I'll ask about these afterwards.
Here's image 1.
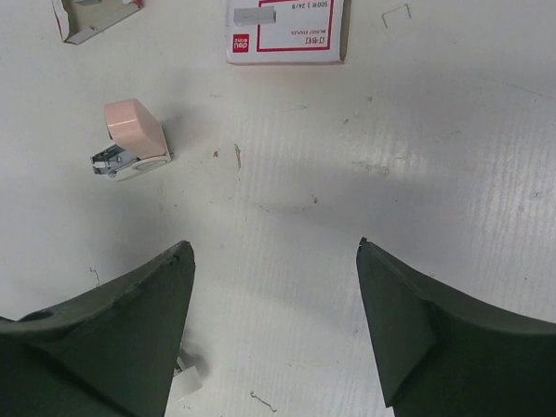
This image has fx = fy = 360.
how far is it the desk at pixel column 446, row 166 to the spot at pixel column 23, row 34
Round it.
Approximately 13 inches.

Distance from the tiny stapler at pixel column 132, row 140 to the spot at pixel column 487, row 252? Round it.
Roughly 7 inches.

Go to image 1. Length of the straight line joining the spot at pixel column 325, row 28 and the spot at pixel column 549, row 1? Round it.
Roughly 4 inches in a straight line.

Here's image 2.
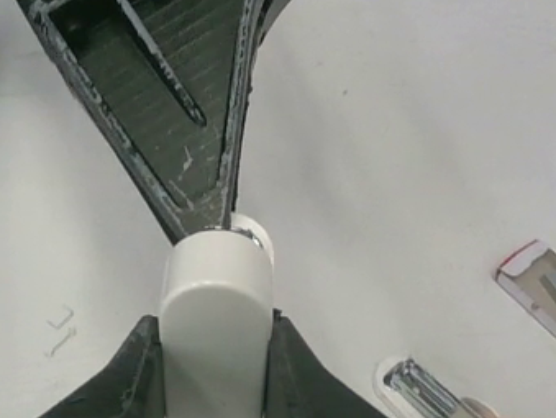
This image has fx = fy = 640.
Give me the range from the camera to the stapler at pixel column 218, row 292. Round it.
4 inches or so.

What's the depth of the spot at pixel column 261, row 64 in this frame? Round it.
19 inches.

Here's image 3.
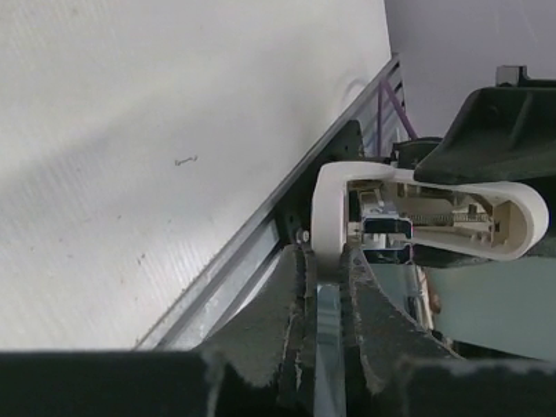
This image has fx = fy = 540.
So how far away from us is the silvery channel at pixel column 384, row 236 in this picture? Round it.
6 inches, roughly.

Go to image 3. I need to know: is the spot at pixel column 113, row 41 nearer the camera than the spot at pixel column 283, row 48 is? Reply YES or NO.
YES

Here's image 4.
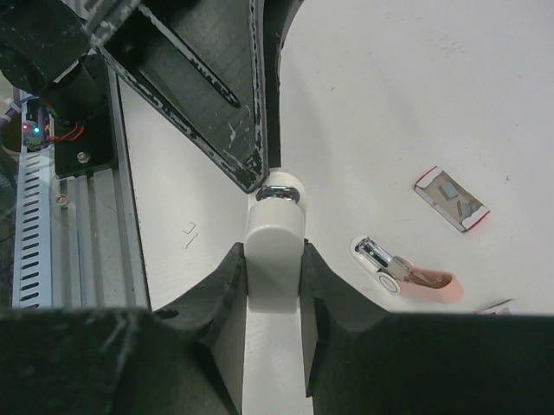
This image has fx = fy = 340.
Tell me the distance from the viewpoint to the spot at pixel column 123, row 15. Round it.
Estimated at 5 inches.

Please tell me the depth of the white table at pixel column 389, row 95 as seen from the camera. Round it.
It's roughly 17 inches from the lens.

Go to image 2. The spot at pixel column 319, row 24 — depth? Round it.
Estimated at 21 inches.

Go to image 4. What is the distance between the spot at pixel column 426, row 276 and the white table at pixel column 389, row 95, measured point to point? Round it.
My estimate is 10 inches.

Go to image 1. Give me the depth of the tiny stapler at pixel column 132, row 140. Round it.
Depth: 7 inches.

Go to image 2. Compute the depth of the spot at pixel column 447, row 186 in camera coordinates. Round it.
Somewhere near 17 inches.

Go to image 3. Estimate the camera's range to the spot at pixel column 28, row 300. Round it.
The depth is 10 inches.

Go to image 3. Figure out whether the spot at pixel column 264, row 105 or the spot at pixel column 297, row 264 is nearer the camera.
The spot at pixel column 297, row 264 is nearer.

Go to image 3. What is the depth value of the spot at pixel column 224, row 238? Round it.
About 15 inches from the camera.

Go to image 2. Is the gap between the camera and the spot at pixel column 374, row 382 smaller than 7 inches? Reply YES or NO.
NO

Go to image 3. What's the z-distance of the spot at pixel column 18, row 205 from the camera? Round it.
Maybe 10 inches.

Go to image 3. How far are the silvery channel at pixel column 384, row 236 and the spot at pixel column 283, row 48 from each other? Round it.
They're about 13 inches apart.

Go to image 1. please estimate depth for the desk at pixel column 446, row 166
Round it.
Somewhere near 7 inches.

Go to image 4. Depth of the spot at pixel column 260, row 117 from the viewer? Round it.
The camera is 6 inches from the spot at pixel column 260, row 117.

